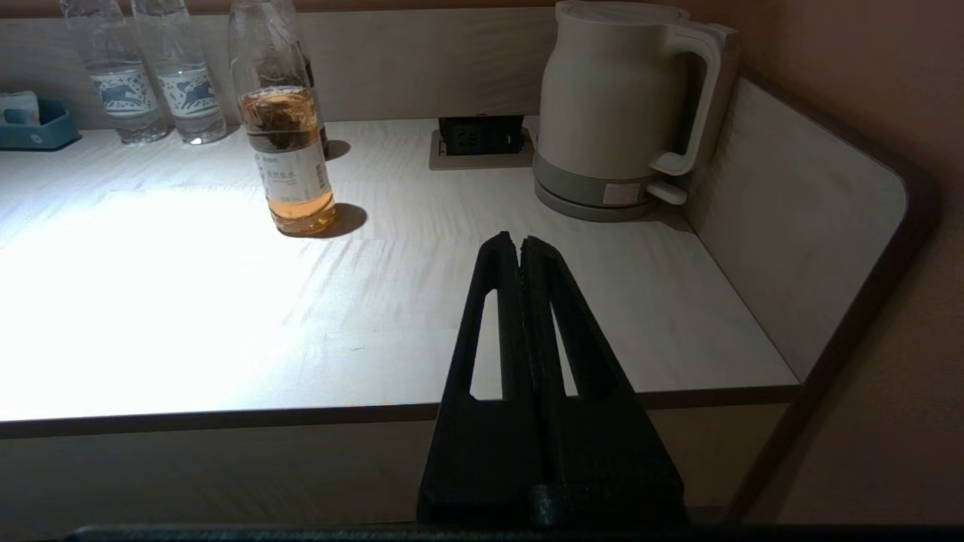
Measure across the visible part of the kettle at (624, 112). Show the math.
True size ≈ 16.8 cm
Opposite edges: (541, 97), (718, 129)
Size in pixels = √((718 − 541)² + (129 − 97)²) = 180 px
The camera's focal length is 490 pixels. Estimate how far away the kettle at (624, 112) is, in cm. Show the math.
Depth = focal length × true size / size in pixels = 490 × 16.8 / 180 = 45.7 cm
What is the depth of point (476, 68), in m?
0.69
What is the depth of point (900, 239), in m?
0.26
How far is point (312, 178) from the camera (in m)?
0.46
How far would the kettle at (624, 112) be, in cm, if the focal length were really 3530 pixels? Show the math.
Depth = focal length × true size / size in pixels = 3530 × 16.8 / 180 = 329.5 cm
